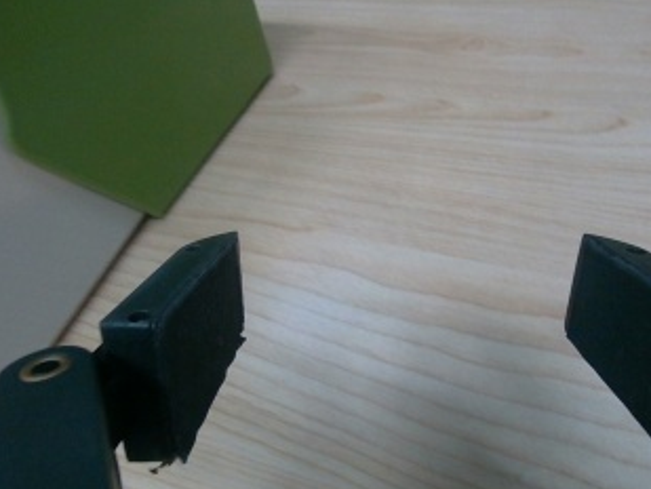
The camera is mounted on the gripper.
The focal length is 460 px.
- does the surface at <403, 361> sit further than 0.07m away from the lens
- Yes.
